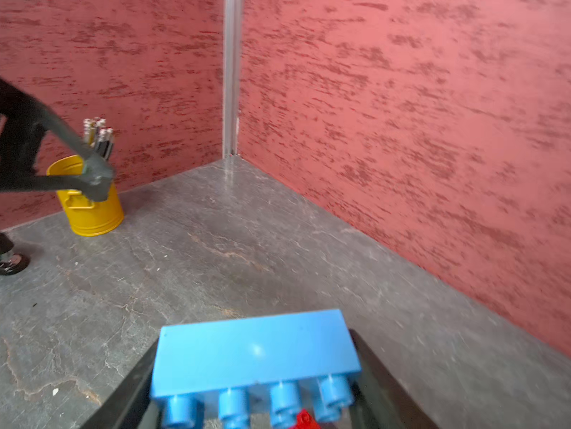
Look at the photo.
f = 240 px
Tell me if the blue brick located at x=255, y=352 is nearer to the camera than 5.6 inches. Answer in JSON. -> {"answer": true}
In this photo, does point x=100, y=198 lie less than 10 inches from the point the shot was taken from? Answer in JSON. -> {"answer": true}
From this vantage point, how far off is point x=212, y=137? Use inches. Answer in JSON. -> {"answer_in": 29.1}
Nearer to camera: point x=381, y=141, or the yellow cup located at x=92, y=212? Answer in JSON. -> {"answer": "yellow cup located at x=92, y=212"}
please estimate depth for point x=353, y=93
Use inches. Answer in JSON. -> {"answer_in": 19.2}
Find the depth of point x=288, y=51. Use inches. Answer in JSON. -> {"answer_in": 21.5}
What distance is point x=317, y=275 from the camera at? Use inches. Answer in JSON. -> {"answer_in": 17.8}
